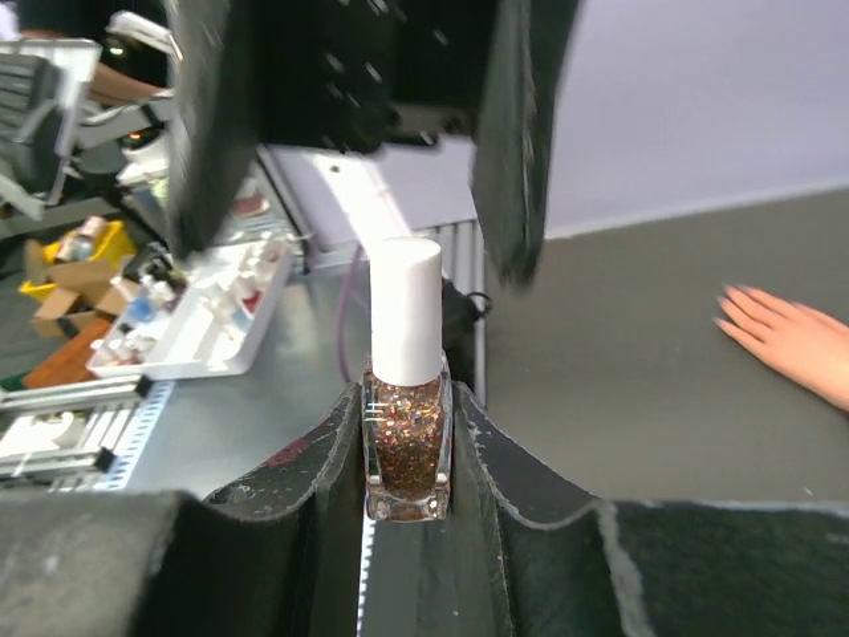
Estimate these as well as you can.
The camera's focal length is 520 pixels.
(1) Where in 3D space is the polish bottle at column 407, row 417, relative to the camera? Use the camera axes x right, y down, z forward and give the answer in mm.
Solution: (-4, 21, 116)
